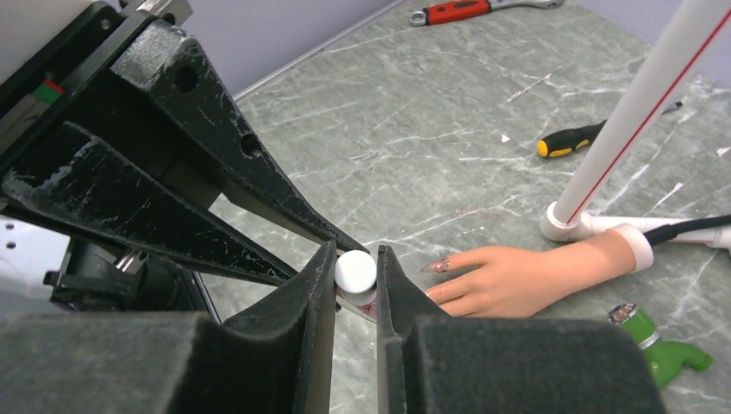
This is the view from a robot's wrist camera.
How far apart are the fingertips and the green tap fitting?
36.5 centimeters.
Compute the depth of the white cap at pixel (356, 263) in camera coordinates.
13.1 centimeters.
